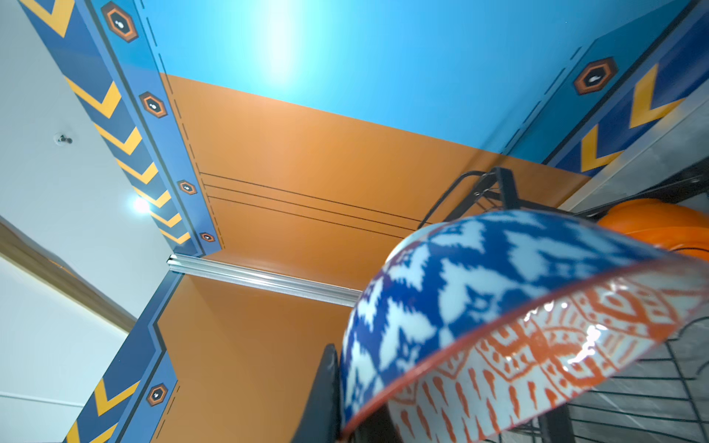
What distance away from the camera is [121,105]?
0.47 m

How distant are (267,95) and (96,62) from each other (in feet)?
0.94

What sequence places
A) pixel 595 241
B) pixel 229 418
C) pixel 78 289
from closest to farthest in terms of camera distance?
pixel 595 241, pixel 229 418, pixel 78 289

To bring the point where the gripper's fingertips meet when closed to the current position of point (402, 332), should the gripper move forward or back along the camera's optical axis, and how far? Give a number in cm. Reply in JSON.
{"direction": "back", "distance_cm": 3.7}

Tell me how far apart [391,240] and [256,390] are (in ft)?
1.78

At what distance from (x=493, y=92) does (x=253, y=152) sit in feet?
1.43

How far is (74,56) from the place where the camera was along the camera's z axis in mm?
409

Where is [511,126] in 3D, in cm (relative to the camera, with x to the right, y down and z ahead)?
(26.8, -13.4, 40.3)

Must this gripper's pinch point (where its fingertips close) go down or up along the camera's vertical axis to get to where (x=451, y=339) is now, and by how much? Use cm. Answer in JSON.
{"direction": "up", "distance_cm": 2.7}

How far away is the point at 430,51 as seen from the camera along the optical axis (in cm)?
34.4

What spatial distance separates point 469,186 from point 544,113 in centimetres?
16.0

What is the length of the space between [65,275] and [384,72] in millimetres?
2252

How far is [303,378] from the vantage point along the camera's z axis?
0.73m

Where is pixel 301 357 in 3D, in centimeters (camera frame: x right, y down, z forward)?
(-13.6, 40.8, 75.9)

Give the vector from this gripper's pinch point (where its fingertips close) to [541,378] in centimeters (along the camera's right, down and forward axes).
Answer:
(9.6, 2.4, 2.6)

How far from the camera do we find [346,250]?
0.72 m

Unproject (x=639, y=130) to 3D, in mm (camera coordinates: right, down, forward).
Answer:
(450, -121, 380)

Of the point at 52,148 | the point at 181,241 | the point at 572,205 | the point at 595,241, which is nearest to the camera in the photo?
the point at 595,241

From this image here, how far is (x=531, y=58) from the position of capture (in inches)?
13.18

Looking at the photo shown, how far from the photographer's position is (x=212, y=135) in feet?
1.60

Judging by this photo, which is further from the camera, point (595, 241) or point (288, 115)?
point (288, 115)

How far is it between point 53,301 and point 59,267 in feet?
0.70

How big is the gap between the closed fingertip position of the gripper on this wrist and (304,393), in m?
0.75

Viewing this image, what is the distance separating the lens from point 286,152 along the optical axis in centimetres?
49.6

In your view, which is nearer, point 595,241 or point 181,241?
point 595,241

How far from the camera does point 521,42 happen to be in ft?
1.06

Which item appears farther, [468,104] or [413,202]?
[413,202]
